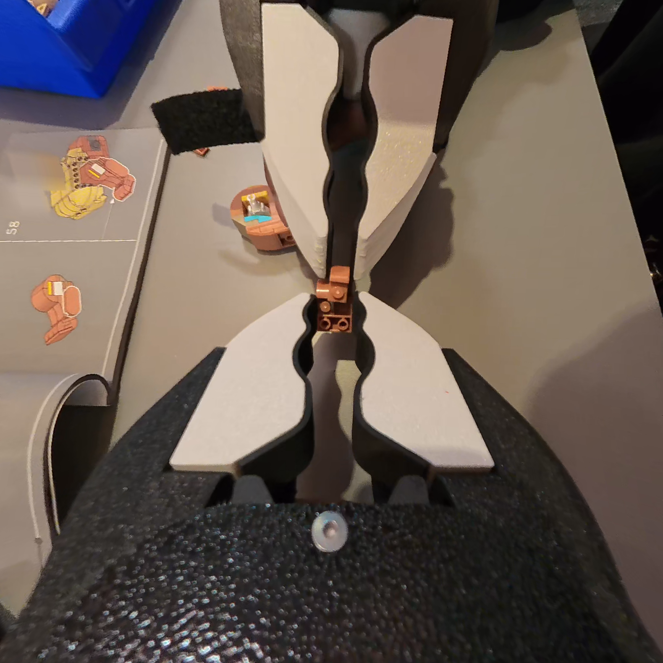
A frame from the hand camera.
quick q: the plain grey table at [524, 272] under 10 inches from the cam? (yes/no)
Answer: yes
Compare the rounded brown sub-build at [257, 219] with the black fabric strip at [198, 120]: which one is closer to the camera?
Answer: black fabric strip
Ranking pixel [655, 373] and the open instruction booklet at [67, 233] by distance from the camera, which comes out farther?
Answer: open instruction booklet at [67, 233]
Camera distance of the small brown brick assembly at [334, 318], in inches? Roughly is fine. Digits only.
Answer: 5
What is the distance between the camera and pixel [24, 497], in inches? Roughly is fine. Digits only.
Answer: 6
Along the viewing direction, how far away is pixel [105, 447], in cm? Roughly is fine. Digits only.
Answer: 17
